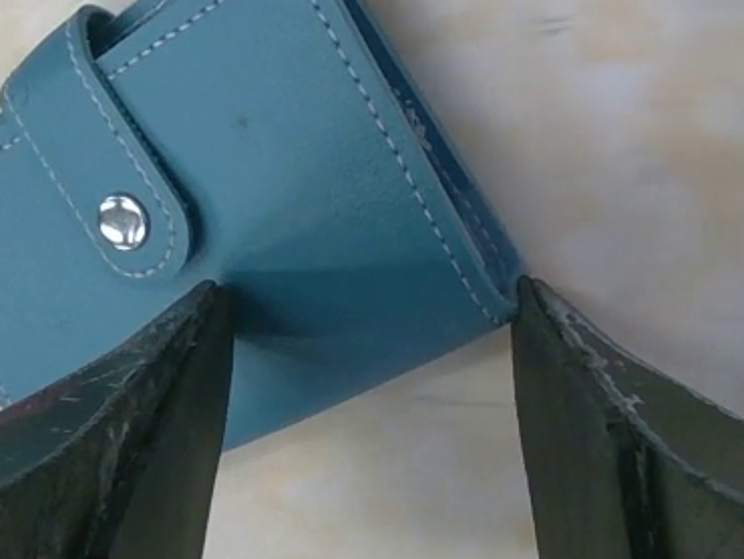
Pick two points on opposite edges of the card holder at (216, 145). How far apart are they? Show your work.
Actual span: about 7.8 cm
Opposite edges: (70, 16), (310, 414)
Span in the image = sqrt((310 - 70)^2 + (414 - 16)^2) = 465 px
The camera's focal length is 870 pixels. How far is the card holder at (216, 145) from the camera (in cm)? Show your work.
Depth = focal length * actual span / span in the image = 870 * 7.8 / 465 = 14.6 cm
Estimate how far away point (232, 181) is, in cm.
13.9
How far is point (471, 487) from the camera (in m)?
0.164
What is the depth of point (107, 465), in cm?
8.0
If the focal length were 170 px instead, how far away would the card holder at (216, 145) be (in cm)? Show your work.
Depth = focal length * actual span / span in the image = 170 * 7.8 / 465 = 2.9 cm
